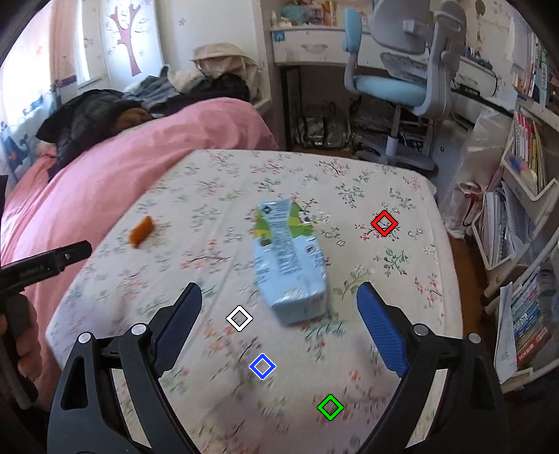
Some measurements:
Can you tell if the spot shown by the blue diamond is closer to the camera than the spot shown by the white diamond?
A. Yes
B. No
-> A. Yes
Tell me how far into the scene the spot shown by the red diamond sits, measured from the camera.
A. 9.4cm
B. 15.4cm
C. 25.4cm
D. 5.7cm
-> C. 25.4cm
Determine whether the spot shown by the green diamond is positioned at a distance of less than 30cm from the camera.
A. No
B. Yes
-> B. Yes
